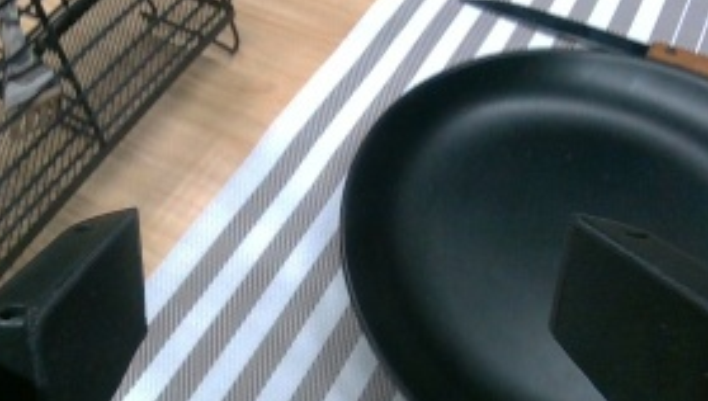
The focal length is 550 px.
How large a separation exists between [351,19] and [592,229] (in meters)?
0.274

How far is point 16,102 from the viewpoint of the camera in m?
0.202

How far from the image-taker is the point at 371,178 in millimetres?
244

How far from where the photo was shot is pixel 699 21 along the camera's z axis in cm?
34.0

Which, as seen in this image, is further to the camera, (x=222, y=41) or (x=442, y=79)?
(x=222, y=41)

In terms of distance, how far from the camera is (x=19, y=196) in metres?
0.244

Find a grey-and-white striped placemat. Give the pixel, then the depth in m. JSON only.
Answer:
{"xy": [265, 321], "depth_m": 0.228}

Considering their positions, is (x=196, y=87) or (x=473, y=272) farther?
(x=196, y=87)

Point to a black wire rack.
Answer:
[11,77]

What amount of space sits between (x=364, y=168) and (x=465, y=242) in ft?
0.177

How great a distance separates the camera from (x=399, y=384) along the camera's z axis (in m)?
0.189

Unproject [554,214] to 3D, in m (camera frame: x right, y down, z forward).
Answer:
(0.088, 0.006, 0.255)

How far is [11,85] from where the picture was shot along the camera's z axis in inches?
7.85

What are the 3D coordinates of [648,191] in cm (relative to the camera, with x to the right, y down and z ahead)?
(13.1, -0.4, 26.4)

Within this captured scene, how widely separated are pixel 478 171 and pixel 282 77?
119mm

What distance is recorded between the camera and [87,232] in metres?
0.081

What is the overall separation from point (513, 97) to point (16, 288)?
10.19 inches

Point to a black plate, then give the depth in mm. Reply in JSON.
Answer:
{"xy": [569, 168], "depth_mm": 269}

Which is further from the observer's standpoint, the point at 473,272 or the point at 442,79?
the point at 442,79

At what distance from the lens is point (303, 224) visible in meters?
0.255
